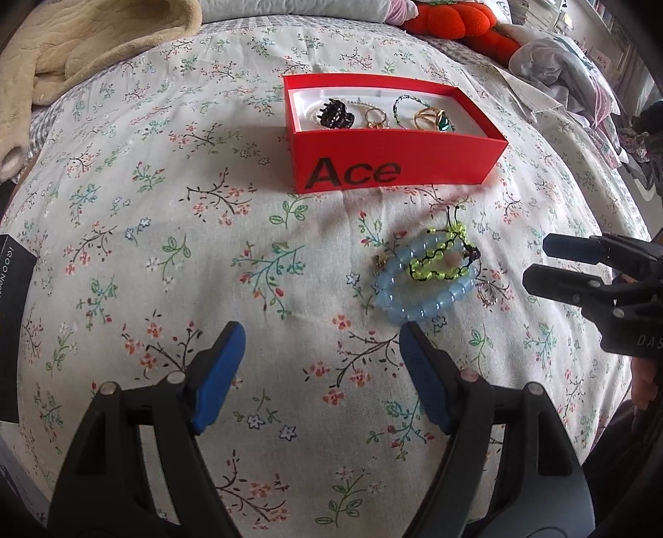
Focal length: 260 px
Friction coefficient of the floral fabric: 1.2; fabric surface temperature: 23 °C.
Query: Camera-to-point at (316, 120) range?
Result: 17.3 centimetres
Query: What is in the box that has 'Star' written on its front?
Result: The box says 'Ace', not 'Star'; it holds jewelry.
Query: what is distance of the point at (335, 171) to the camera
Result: 16.9 centimetres
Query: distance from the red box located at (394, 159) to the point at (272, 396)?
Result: 16.8 centimetres
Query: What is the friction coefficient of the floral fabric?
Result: The floral fabric's friction coefficient is 1.2.
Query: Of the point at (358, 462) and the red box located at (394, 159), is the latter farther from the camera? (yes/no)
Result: Yes
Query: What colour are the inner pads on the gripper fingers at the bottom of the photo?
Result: Blue.
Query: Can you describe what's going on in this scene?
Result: A gripper with two dark fingers is reaching over a bed or similar surface covered in floral fabric. An open box of small jewelry sits on the fabric with some beaded bracelets lying in front of it. Another dark gripper reaches in from the right, and there are soft items and bundled cloth in the background.
